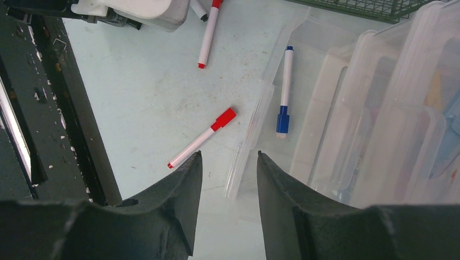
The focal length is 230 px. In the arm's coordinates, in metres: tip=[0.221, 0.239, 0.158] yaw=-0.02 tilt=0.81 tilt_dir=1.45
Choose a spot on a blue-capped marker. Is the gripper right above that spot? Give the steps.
Blue-capped marker: at (283, 116)
Where the gripper would land: (217, 133)
Offset right in the picture ≈ 0.079 m
Offset up in the picture ≈ 0.022 m
Picture right, in the arm's axes = (cos(yaw), sin(yaw)) = (cos(-0.02), sin(-0.02)) = (1.000, -0.020)
Picture up, in the arm's axes = (-sin(yaw), cos(yaw)) = (0.020, 1.000)
Move = offset right * picture right + offset up * picture up = 0.079 * (1.000, -0.020) + 0.022 * (0.020, 1.000) = (0.079, 0.020) m
Goal = tip + move = (0.221, 0.239) + (0.079, 0.020) = (0.300, 0.259) m
Length of the move = sqrt(0.079^2 + 0.020^2) = 0.081 m
Lined up (within 0.02 m)? 0.081 >= 0.02, so no
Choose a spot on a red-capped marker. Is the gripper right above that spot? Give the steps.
Red-capped marker: at (229, 115)
Where the gripper would land: (217, 133)
Offset right in the picture ≈ 0.014 m
Offset up in the picture ≈ 0.023 m
Picture right, in the arm's axes = (cos(yaw), sin(yaw)) = (cos(-0.02), sin(-0.02)) = (1.000, -0.020)
Picture up, in the arm's axes = (-sin(yaw), cos(yaw)) = (0.020, 1.000)
Move = offset right * picture right + offset up * picture up = 0.014 * (1.000, -0.020) + 0.023 * (0.020, 1.000) = (0.014, 0.023) m
Goal = tip + move = (0.221, 0.239) + (0.014, 0.023) = (0.235, 0.262) m
Length of the move = sqrt(0.014^2 + 0.023^2) = 0.027 m
Lined up (within 0.02 m)? 0.027 >= 0.02, so no
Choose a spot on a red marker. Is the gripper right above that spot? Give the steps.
Red marker: at (203, 49)
Where the gripper would land: (217, 133)
Offset right in the picture ≈ -0.016 m
Offset up in the picture ≈ 0.102 m
Picture right, in the arm's axes = (cos(yaw), sin(yaw)) = (cos(-0.02), sin(-0.02)) = (1.000, -0.020)
Picture up, in the arm's axes = (-sin(yaw), cos(yaw)) = (0.020, 1.000)
Move = offset right * picture right + offset up * picture up = -0.016 * (1.000, -0.020) + 0.102 * (0.020, 1.000) = (-0.014, 0.102) m
Goal = tip + move = (0.221, 0.239) + (-0.014, 0.102) = (0.207, 0.341) m
Length of the move = sqrt((-0.014)^2 + 0.102^2) = 0.103 m
Lined up (within 0.02 m)? 0.103 >= 0.02, so no
